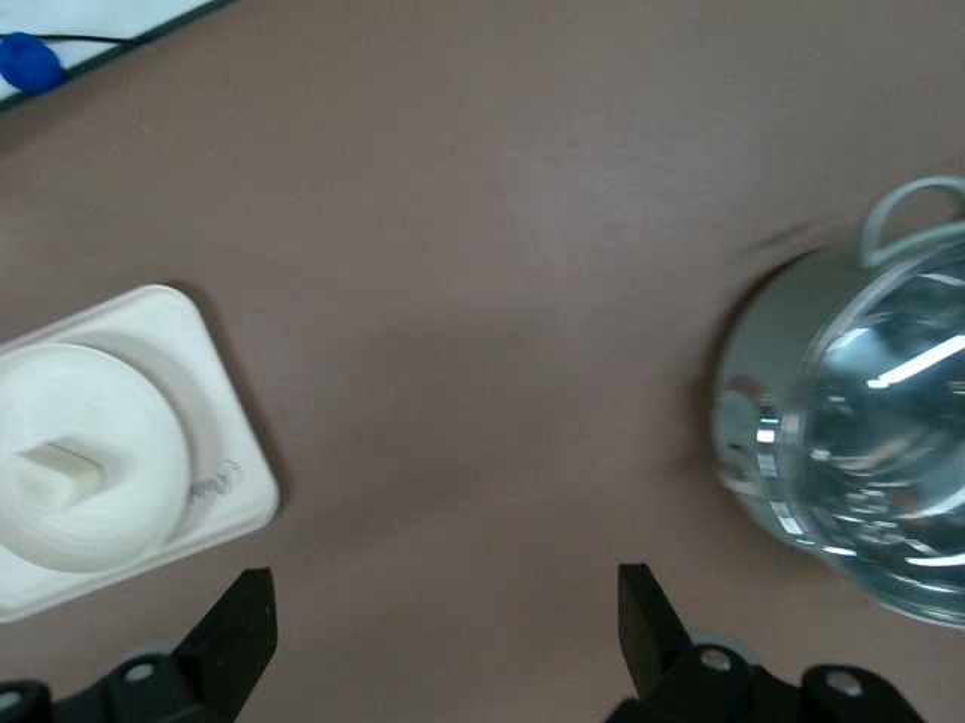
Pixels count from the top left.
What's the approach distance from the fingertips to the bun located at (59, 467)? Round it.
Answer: 11 inches
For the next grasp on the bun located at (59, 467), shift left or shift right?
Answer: left
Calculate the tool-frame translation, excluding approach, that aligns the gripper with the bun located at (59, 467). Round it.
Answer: left by 13 inches, down by 2 inches
